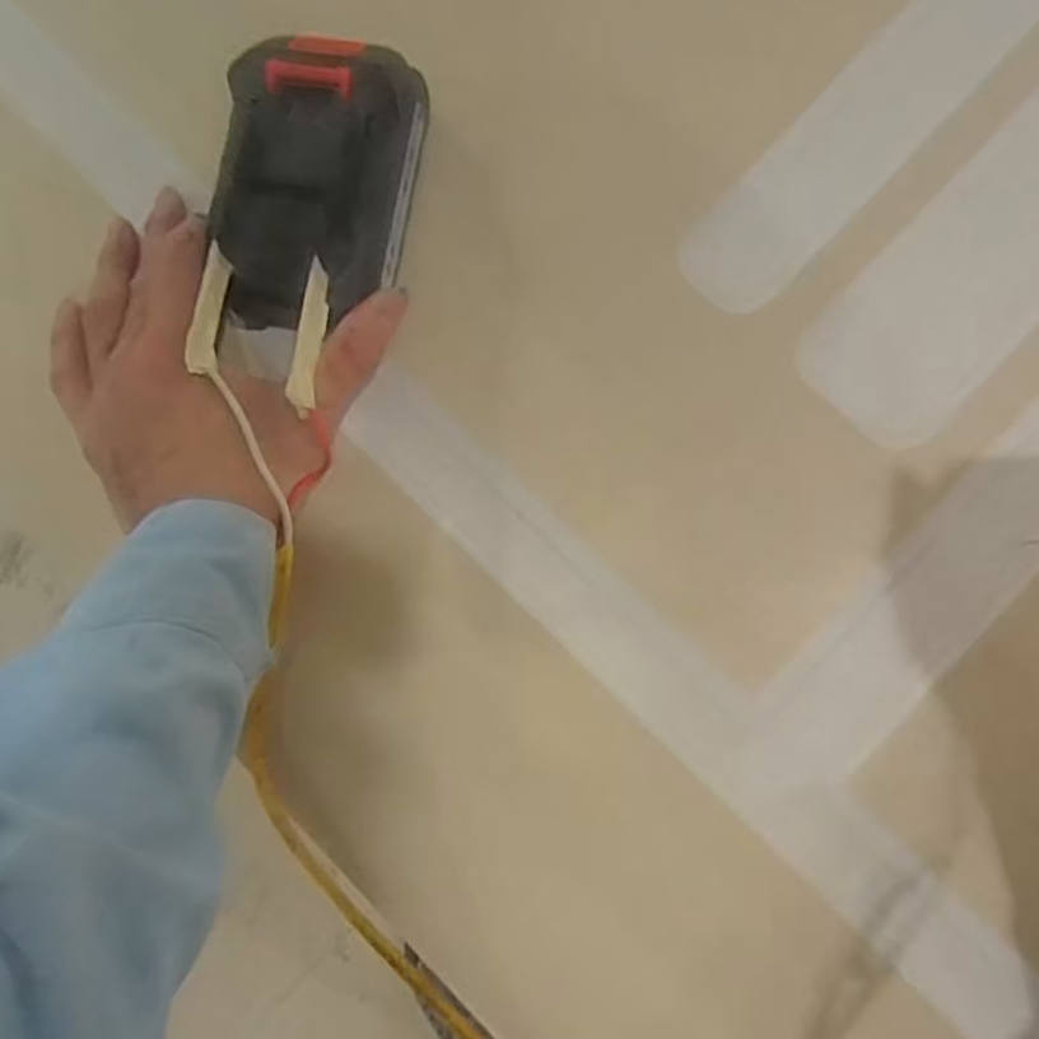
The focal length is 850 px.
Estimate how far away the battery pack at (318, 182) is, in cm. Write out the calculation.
Edge pixels: (329, 37), (331, 328)
Physical span: about 11.7 cm
Span in pixels = sqrt((331 - 329)^2 + (328 - 37)^2) = 291 px
Distance = focal length * physical span / span in pixels = 850 * 11.7 / 291 = 34.2 cm
